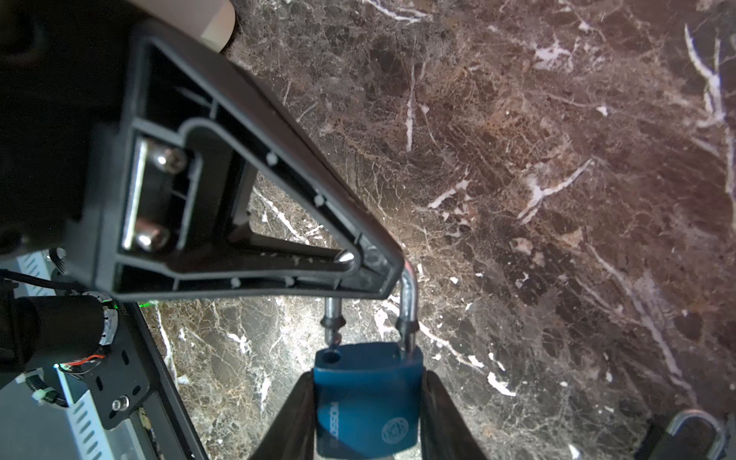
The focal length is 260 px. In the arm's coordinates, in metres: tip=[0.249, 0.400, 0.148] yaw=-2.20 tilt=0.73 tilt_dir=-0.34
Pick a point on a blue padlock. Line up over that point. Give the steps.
Blue padlock: at (366, 398)
Where the gripper would land: (362, 385)
Offset right in the image ≈ 0.005 m
Offset up in the image ≈ 0.000 m
Image right, in the arm's axes = (cos(yaw), sin(yaw)) = (cos(-2.20), sin(-2.20)) = (-0.589, -0.808)
Image up, in the arm's axes = (-sin(yaw), cos(yaw)) = (0.808, -0.589)
Move = offset right × image right + offset up × image up = 0.005 × (-0.589, -0.808) + 0.000 × (0.808, -0.589) = (-0.003, -0.004) m
Target = tip + move = (0.249, 0.400) + (-0.003, -0.004) = (0.246, 0.396) m
Distance to move = √((-0.003)² + (-0.004)²) = 0.005 m
Lined up to begin with (within 0.02 m)? 0.005 < 0.02, so yes
